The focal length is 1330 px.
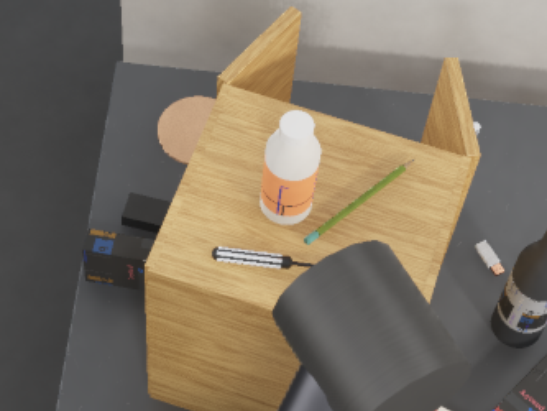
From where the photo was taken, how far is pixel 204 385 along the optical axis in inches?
54.56

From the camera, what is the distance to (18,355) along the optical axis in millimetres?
2224

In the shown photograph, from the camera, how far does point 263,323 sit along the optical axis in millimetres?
1228

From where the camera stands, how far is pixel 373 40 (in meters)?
1.793

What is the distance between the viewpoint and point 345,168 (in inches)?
50.70

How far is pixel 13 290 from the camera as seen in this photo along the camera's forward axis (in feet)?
7.504

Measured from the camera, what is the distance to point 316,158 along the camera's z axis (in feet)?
3.869

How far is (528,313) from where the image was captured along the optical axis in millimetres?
1445

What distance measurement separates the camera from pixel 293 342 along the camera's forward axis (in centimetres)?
90.2
